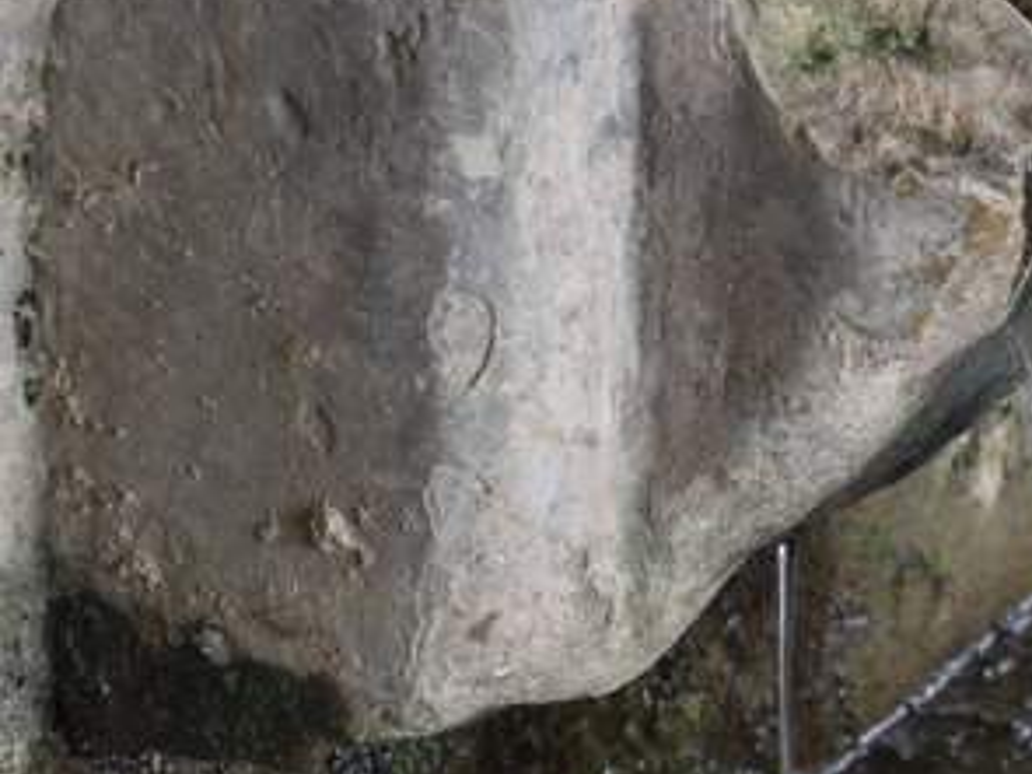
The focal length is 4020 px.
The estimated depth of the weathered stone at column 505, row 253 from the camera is 39 inches.
